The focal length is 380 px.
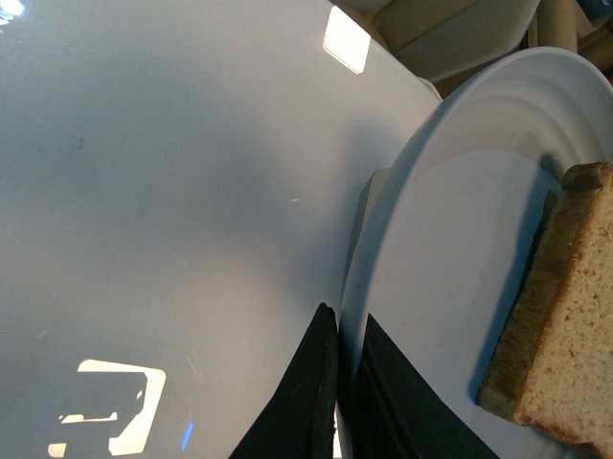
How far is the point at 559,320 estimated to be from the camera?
14.2cm

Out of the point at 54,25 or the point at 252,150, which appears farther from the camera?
the point at 252,150

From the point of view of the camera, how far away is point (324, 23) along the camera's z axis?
1.818 feet

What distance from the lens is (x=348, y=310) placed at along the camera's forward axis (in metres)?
0.088

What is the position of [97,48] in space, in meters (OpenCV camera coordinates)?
(-0.201, -0.180, 0.365)

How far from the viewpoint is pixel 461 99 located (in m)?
0.097

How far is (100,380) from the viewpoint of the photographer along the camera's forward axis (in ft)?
1.088

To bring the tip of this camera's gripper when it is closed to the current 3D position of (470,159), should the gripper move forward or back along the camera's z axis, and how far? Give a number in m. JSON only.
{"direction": "forward", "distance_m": 0.034}

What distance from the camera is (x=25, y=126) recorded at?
1.055 ft

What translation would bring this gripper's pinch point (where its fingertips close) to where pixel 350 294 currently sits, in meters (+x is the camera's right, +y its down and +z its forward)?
(0.001, -0.008, -0.013)

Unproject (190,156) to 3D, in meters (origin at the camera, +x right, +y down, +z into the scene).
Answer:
(-0.124, -0.084, 0.408)

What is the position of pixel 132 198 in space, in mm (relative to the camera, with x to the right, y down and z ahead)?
(-167, -35, 367)

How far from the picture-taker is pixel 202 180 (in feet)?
1.354

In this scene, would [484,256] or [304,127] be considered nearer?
[484,256]

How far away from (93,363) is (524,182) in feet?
1.155

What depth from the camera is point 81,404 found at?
0.321 m

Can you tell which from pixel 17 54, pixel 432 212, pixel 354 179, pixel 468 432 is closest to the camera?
pixel 468 432

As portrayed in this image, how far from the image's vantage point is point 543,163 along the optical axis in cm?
16.2

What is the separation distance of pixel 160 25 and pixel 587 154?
1.359ft

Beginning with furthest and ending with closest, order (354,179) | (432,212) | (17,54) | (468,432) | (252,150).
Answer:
(354,179), (252,150), (17,54), (432,212), (468,432)

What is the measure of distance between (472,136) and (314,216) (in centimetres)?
36.5

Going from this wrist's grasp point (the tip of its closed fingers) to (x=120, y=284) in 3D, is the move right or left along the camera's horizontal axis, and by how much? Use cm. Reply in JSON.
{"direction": "left", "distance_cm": 18.0}

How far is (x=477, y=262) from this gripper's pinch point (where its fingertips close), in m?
0.069

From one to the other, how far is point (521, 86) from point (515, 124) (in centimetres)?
1.6

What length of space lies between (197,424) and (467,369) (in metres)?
0.318

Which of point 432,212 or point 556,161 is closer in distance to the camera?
point 432,212

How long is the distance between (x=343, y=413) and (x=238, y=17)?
1.633 feet
